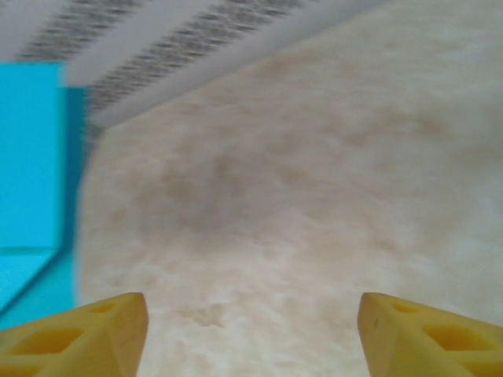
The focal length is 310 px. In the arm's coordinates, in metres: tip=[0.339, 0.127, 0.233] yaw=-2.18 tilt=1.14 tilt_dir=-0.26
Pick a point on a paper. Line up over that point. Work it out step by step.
Paper: pixel (31, 157)
Going straight down, the gripper lands at: (414, 358)
Offset right in the image ≈ -0.112 m
Offset up in the image ≈ 0.084 m
Image right, in the arm's axes = (cos(yaw), sin(yaw)) = (cos(-2.18), sin(-2.18)) = (-0.572, -0.820)
Image up, in the arm's axes = (-sin(yaw), cos(yaw)) = (0.820, -0.572)
Move = offset right * image right + offset up * image up = -0.112 * (-0.572, -0.820) + 0.084 * (0.820, -0.572) = (0.133, 0.044) m
Target = tip + move = (0.339, 0.127) + (0.133, 0.044) = (0.472, 0.171) m
Length of the move = sqrt(0.133^2 + 0.044^2) = 0.140 m
Lined up before the move (within 0.02 m)? 0.140 >= 0.02, so no
